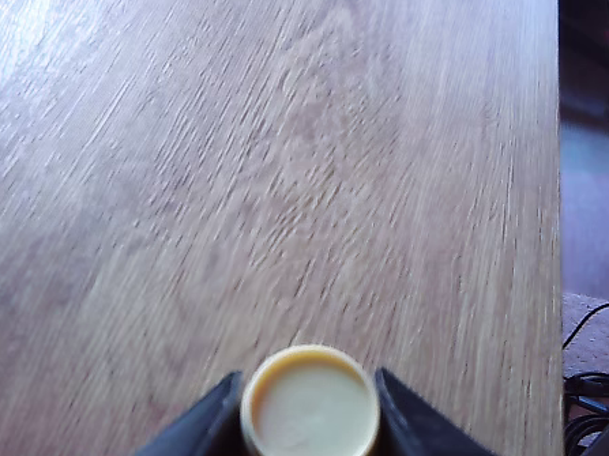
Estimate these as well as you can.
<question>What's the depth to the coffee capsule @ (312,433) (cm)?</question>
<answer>about 10.6 cm</answer>
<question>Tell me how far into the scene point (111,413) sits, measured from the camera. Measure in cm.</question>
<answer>about 14.1 cm</answer>
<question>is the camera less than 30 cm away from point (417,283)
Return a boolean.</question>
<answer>true</answer>
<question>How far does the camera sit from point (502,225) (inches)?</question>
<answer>about 7.4 in</answer>
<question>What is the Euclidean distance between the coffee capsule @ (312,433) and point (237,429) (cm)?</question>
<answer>about 1.7 cm</answer>
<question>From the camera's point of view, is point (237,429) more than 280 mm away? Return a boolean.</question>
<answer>false</answer>
